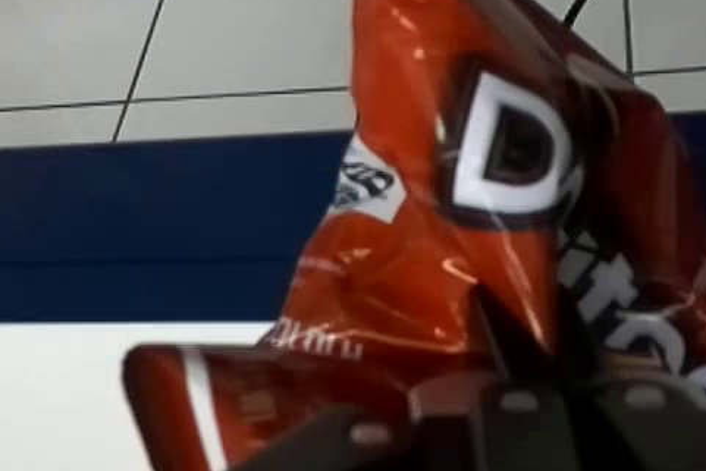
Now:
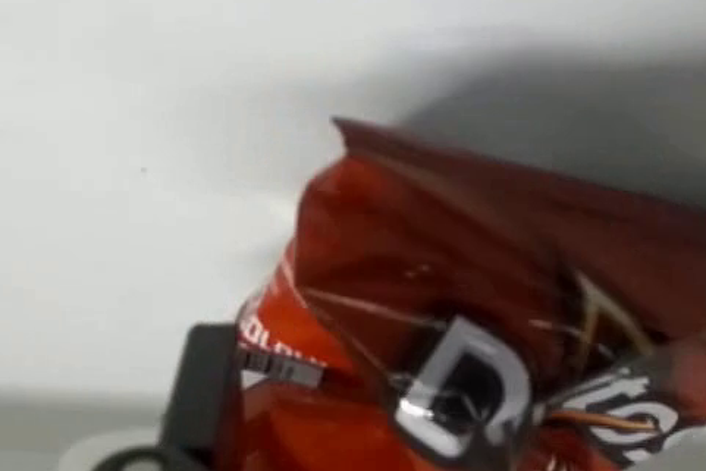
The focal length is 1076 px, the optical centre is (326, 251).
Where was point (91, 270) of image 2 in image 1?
out of view
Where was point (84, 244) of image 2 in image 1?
out of view
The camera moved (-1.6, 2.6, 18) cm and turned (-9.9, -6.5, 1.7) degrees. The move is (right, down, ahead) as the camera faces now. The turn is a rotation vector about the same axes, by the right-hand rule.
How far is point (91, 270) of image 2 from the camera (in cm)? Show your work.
In image 1: out of view, so can't triangulate
Estimated depth ≈ 26.5 cm
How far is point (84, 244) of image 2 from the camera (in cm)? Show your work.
In image 1: out of view, so can't triangulate
Estimated depth ≈ 25.2 cm
